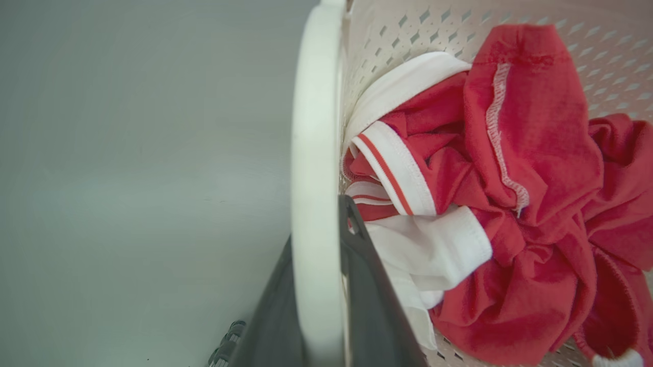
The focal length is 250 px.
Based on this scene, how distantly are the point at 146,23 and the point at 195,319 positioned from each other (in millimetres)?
455

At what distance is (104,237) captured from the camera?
0.342m

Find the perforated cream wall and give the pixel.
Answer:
(408, 30)

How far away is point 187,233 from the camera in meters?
0.356

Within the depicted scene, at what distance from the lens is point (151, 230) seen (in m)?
0.350

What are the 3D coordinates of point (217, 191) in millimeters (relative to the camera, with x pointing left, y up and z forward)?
(163, 5, 363)

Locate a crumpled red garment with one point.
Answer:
(535, 178)

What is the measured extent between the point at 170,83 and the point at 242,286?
32.2cm

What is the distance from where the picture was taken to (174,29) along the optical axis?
1.190 feet

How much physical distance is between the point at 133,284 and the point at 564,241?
0.481 m

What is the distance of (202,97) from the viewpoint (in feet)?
1.199

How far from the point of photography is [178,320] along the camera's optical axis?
36.7cm

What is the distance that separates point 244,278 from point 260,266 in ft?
0.096

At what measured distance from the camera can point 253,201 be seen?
0.369 m

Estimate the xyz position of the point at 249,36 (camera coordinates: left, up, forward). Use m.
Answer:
(0.121, 0.245, 0.377)

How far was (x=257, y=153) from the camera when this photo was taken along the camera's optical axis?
372mm
